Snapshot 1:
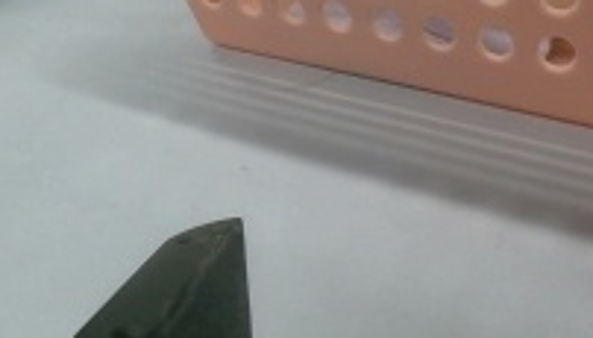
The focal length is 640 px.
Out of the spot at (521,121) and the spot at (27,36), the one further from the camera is the spot at (27,36).
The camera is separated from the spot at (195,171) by 7.1 inches.
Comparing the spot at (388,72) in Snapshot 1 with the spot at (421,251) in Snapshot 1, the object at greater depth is the spot at (388,72) in Snapshot 1.
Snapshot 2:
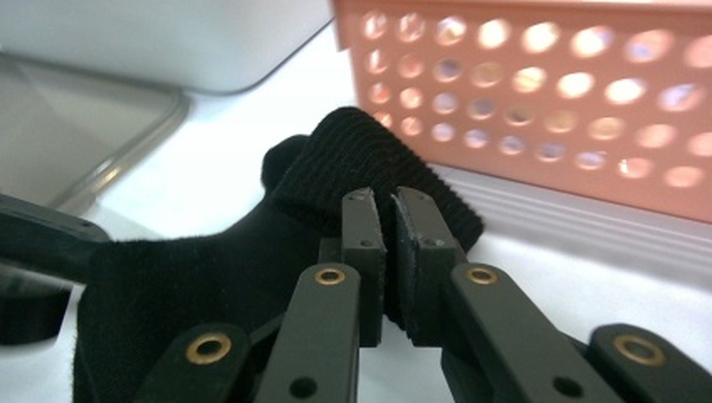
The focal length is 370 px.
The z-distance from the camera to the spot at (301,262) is 5.1 inches.
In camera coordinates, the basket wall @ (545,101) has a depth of 5.3 inches.
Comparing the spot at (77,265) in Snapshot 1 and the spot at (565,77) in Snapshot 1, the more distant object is the spot at (77,265) in Snapshot 1.
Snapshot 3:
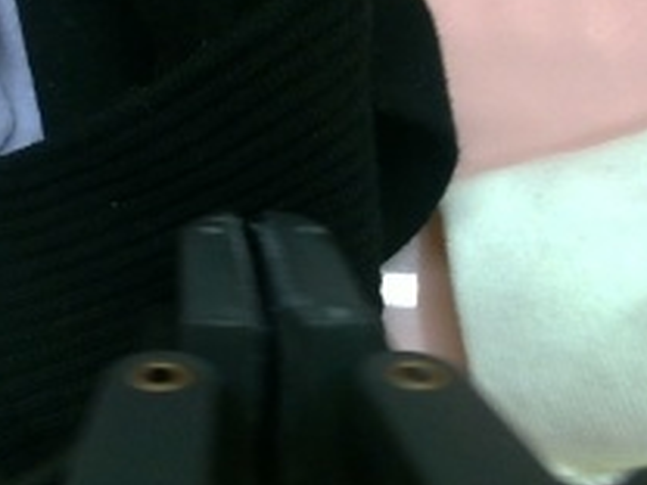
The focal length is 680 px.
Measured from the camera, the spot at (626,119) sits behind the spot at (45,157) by 2.5 inches.
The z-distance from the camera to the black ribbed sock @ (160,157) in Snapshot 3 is 3.6 inches.
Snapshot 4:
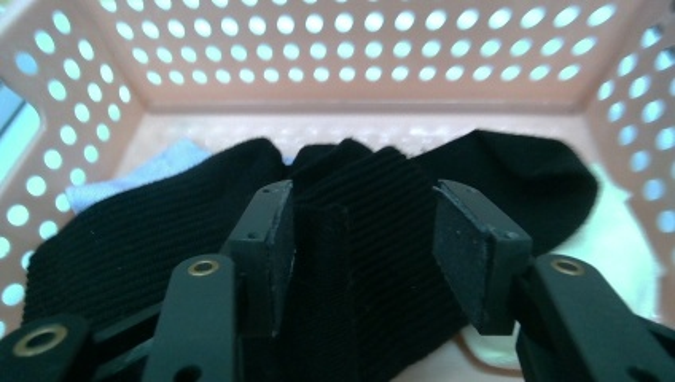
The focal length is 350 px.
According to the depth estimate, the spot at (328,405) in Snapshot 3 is 3.0 inches from the camera.
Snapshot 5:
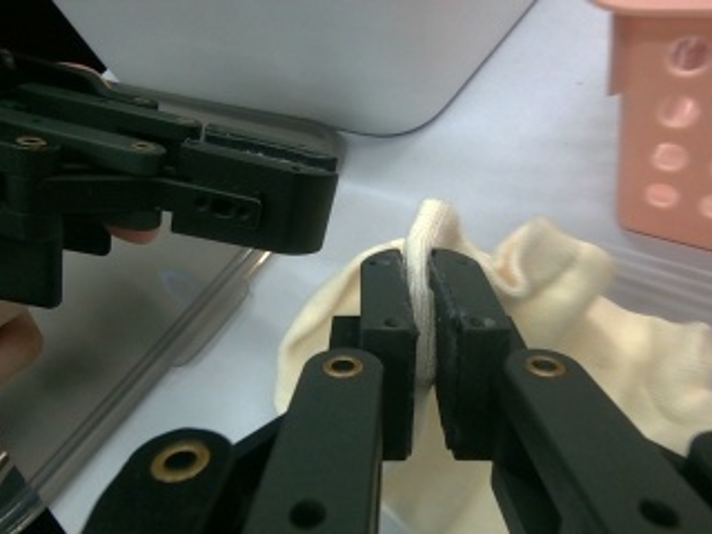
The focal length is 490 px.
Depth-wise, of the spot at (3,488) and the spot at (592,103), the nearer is the spot at (3,488).
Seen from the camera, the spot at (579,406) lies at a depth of 2.4 inches.
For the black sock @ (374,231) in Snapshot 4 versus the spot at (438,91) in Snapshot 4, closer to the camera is the black sock @ (374,231) in Snapshot 4.
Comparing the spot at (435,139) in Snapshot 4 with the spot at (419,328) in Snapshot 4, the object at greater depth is the spot at (435,139) in Snapshot 4.
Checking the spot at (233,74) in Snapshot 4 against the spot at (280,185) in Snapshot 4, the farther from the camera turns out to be the spot at (233,74) in Snapshot 4.
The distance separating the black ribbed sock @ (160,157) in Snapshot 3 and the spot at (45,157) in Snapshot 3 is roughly 0.6 inches.
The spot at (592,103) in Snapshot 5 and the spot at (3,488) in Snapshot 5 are 11.0 inches apart.
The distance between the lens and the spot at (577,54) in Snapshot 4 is 6.9 inches.
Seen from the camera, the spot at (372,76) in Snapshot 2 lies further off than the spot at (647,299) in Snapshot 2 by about 1.3 inches.
